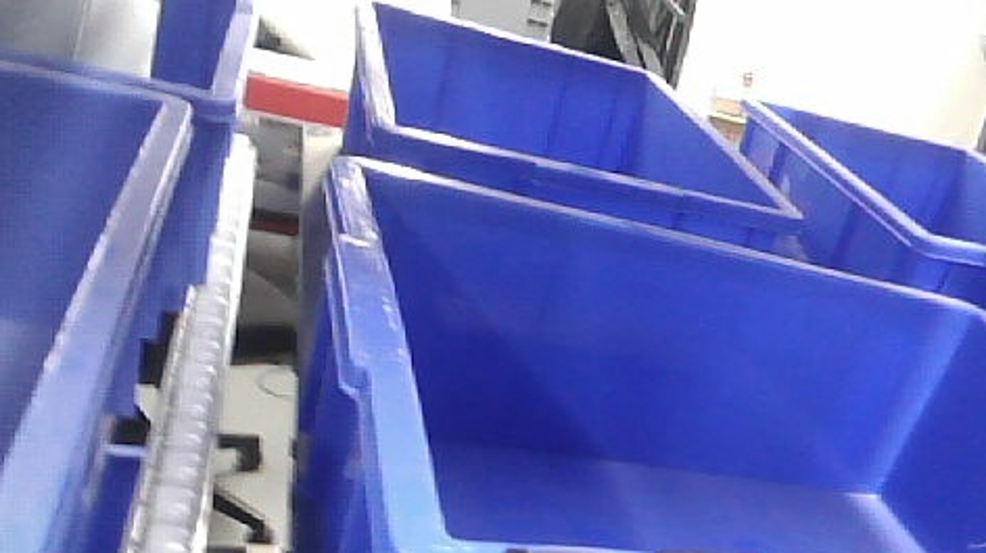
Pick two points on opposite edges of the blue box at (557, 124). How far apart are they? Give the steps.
Real size ≈ 35.5 cm
Opposite edges: (355, 75), (757, 174)
Size in the image = √((757 - 355)² + (174 - 75)²) = 414 px
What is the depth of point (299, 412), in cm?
59.4
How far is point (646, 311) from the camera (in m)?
0.667
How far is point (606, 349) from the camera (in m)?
0.670
